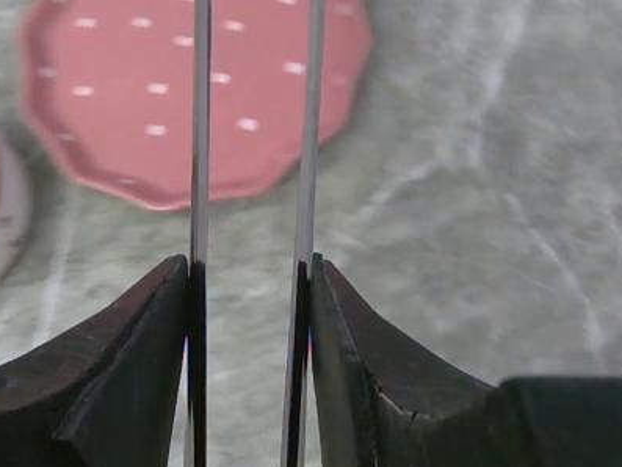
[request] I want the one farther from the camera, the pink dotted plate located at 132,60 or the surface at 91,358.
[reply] the pink dotted plate located at 132,60
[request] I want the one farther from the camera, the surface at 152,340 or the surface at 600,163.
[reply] the surface at 600,163
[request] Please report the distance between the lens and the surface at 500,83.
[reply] around 33.6 centimetres
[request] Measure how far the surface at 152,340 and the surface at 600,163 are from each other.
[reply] around 28.4 centimetres
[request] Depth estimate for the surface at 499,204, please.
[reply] around 32.1 centimetres
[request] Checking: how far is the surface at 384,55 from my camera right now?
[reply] around 34.3 centimetres
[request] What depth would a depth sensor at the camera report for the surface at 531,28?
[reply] around 34.2 centimetres
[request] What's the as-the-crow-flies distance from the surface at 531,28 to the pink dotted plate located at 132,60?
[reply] around 22.4 centimetres
